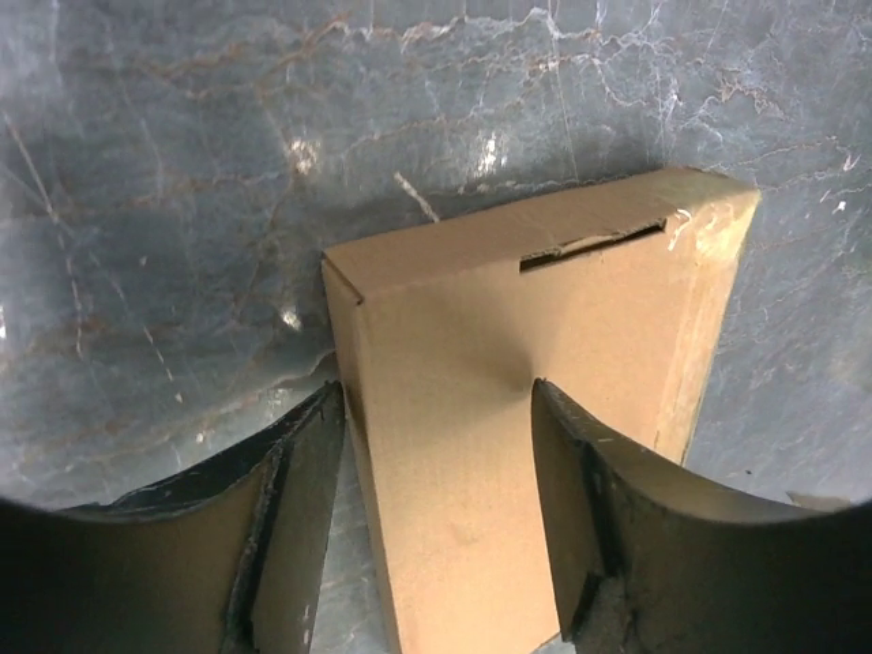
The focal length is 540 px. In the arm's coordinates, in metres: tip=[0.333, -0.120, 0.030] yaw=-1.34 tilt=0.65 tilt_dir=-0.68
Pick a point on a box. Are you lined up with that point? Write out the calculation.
Box: at (592, 289)
Spot straight below the gripper: (436, 398)
Gap right in the image ≈ 0.041 m
Gap up in the image ≈ 0.028 m
Image right, in the arm's axes = (cos(yaw), sin(yaw)) = (cos(-1.34), sin(-1.34)) = (0.229, -0.973)
Image up, in the arm's axes = (-sin(yaw), cos(yaw)) = (0.973, 0.229)
Move = gap right × image right + gap up × image up = 0.041 × (0.229, -0.973) + 0.028 × (0.973, 0.229) = (0.037, -0.033) m
Target = tip + move = (0.333, -0.120) + (0.037, -0.033) = (0.370, -0.153) m
Length of the move = √(0.037² + (-0.033)²) = 0.050 m
Lined up (within 0.02 m)? 0.050 ≥ 0.02, so no
